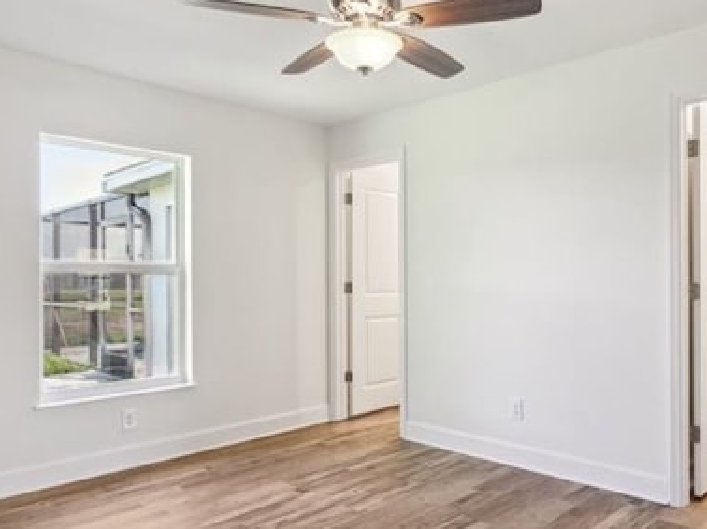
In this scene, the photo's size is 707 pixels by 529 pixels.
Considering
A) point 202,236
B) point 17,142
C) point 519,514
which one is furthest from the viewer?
point 202,236

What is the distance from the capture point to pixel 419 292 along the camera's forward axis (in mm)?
4237

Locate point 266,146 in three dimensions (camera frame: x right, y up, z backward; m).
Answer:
(-0.63, 0.88, -4.58)

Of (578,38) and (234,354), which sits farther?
(234,354)

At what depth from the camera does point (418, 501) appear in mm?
3056

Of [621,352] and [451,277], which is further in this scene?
[451,277]

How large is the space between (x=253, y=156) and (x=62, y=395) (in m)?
2.04

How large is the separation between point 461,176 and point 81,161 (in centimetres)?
237

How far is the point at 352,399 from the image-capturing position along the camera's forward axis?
4.99 metres

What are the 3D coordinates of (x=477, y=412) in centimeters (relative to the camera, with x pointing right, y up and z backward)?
(83, -98, -383)

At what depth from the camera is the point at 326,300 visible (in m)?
4.96

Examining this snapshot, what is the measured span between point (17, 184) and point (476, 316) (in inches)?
109

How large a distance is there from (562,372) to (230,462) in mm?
2164

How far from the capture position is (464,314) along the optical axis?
3.93 m

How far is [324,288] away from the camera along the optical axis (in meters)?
4.95

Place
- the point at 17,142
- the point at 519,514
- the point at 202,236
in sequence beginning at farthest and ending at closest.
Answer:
the point at 202,236
the point at 17,142
the point at 519,514

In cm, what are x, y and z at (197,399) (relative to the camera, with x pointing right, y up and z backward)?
(-105, -93, -414)

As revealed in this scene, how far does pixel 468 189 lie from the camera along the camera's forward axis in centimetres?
391

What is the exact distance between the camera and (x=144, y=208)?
412cm

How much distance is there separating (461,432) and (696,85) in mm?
2506

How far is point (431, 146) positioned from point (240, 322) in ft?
6.09

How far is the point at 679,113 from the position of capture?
9.61ft

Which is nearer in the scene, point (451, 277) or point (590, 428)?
point (590, 428)
